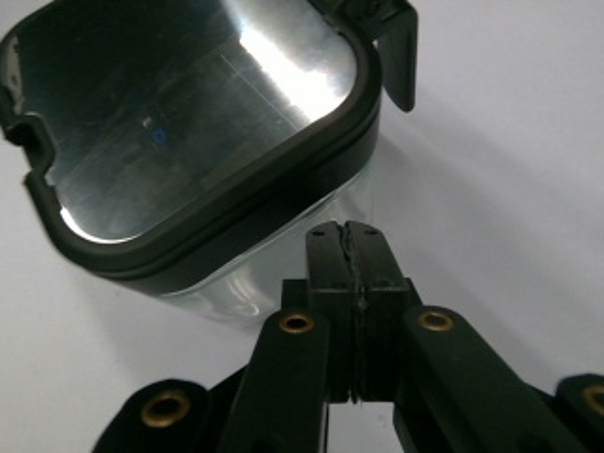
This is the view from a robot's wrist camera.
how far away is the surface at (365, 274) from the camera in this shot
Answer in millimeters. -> 80
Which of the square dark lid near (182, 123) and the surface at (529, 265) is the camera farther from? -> surface at (529, 265)
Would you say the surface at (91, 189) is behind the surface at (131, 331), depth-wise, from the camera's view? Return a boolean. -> False
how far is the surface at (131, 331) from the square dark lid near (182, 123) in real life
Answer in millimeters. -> 109
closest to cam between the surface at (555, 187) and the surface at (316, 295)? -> surface at (316, 295)
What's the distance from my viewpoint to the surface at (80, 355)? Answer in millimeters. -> 162
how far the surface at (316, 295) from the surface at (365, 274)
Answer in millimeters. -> 11
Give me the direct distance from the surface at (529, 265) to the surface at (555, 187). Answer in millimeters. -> 35
